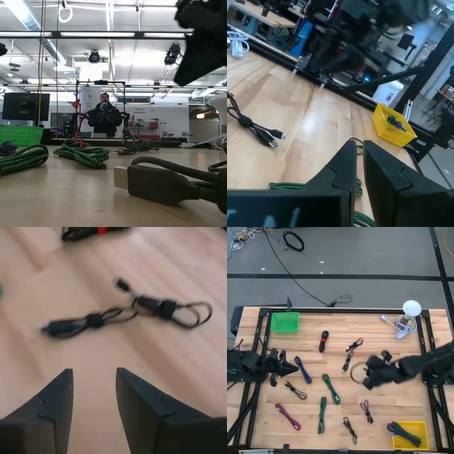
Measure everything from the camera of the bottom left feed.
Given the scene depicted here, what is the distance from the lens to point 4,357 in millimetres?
226

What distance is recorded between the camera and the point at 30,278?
277mm

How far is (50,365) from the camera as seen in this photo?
0.235 m

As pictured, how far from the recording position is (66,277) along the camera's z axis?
0.951 feet

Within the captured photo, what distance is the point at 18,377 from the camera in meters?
0.221

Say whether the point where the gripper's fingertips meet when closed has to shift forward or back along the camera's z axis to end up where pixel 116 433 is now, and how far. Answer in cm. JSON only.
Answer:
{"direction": "forward", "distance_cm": 11.3}

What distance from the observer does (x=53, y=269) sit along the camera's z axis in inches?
11.46

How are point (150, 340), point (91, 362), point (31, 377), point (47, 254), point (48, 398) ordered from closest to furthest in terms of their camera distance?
point (48, 398)
point (31, 377)
point (91, 362)
point (150, 340)
point (47, 254)

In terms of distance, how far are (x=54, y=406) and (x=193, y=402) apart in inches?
8.91

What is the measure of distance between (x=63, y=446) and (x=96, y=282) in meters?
0.257

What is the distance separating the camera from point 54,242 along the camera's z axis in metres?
0.313

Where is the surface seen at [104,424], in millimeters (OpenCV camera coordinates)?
(-11, 91, 223)

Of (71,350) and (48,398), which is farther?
(71,350)

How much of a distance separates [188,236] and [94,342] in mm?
257

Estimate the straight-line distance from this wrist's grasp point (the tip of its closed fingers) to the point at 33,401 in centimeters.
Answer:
4.8

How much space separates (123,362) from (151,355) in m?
0.037

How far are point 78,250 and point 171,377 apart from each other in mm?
228

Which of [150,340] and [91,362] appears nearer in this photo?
[91,362]

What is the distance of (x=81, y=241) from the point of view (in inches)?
12.74

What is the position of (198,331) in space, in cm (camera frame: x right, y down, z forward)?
(11.0, -1.2, 29.6)

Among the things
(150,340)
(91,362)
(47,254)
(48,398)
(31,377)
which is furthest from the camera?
(47,254)

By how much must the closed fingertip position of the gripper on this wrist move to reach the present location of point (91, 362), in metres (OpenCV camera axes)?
(-0.018, 0.008, 0.138)

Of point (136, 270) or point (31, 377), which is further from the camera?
point (136, 270)

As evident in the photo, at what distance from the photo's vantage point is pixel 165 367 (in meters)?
0.265

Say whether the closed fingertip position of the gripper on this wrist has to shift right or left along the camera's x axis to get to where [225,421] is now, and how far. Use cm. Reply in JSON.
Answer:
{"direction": "right", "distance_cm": 3.2}

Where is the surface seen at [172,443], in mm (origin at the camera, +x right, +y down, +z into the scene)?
(16, 29, 60)

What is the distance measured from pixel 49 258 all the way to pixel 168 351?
0.215 m
